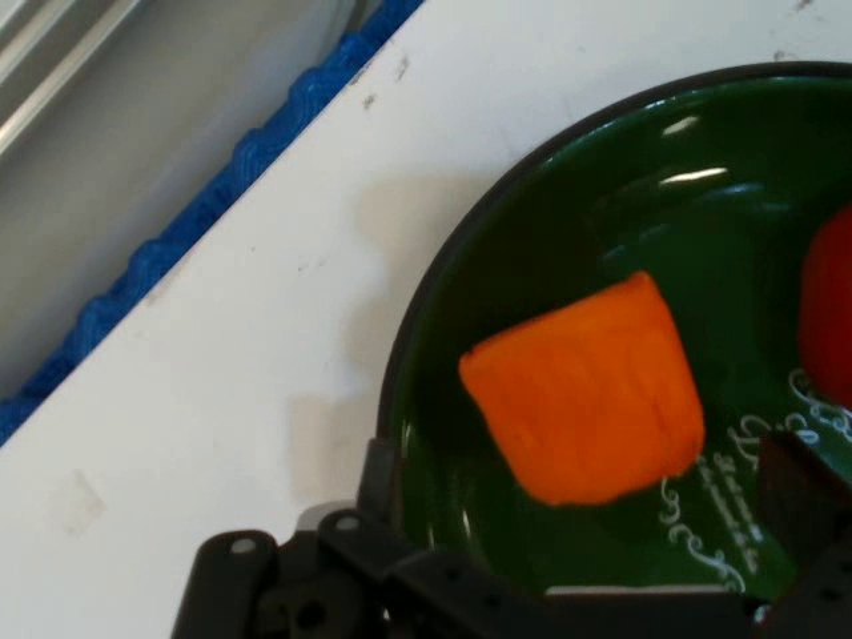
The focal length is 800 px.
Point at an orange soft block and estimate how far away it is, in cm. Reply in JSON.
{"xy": [583, 392], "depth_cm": 20.2}
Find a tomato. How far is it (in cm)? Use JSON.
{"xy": [827, 273], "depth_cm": 20.7}
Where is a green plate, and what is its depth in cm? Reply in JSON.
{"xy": [702, 183], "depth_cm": 24.5}
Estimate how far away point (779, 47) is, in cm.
25.2
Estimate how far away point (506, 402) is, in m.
0.210
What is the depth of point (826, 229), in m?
0.214
